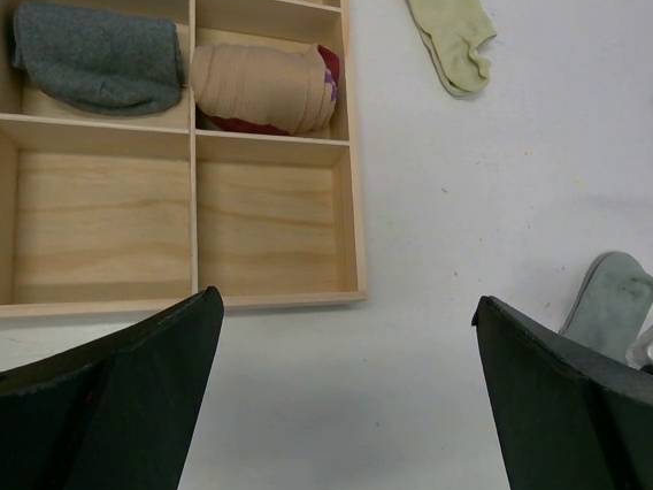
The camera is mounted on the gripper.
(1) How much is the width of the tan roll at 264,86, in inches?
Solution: I'd estimate 2.1in.
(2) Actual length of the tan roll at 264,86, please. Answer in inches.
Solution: Maybe 3.9in.
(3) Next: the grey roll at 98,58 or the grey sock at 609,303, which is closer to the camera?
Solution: The nearer one is the grey roll.
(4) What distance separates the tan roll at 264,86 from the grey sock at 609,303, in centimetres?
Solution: Just about 38.3cm.
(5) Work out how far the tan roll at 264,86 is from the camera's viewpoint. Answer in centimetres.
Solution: Roughly 30.2cm from the viewpoint.
